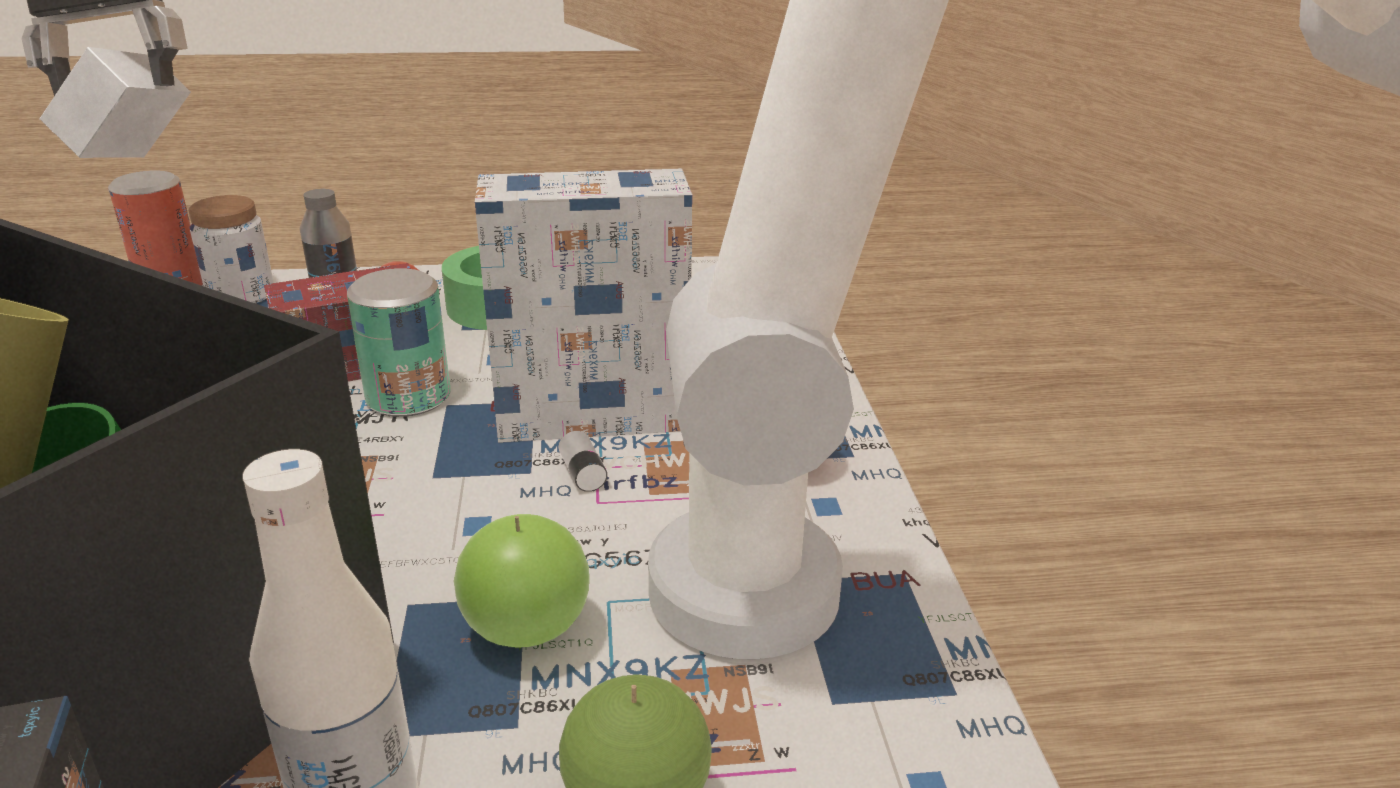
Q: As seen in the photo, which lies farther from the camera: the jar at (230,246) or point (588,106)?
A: Point (588,106).
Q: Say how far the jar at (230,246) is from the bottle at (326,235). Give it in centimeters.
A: 9.5 cm.
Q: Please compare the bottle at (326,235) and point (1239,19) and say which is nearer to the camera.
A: The bottle at (326,235).
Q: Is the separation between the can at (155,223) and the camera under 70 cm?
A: No.
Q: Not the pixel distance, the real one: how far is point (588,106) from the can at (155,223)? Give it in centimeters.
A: 321.4 cm.
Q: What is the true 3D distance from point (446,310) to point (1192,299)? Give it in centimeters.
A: 213.2 cm.
